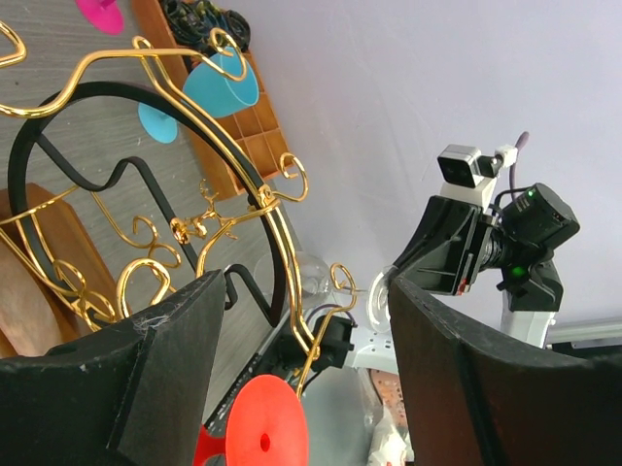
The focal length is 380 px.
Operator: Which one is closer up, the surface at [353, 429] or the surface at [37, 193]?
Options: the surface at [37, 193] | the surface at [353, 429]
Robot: the surface at [37, 193]
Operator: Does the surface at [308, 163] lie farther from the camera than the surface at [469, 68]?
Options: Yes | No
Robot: Yes
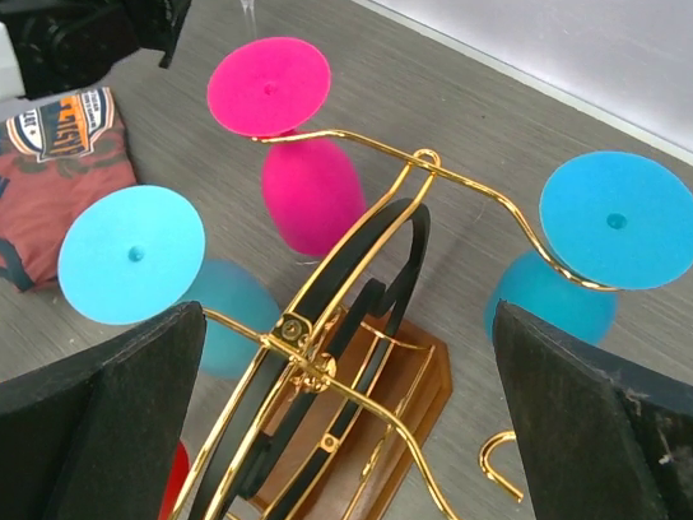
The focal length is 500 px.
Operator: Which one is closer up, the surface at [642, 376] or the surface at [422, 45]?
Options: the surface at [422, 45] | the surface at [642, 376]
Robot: the surface at [642, 376]
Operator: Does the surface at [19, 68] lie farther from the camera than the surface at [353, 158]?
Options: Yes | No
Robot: No
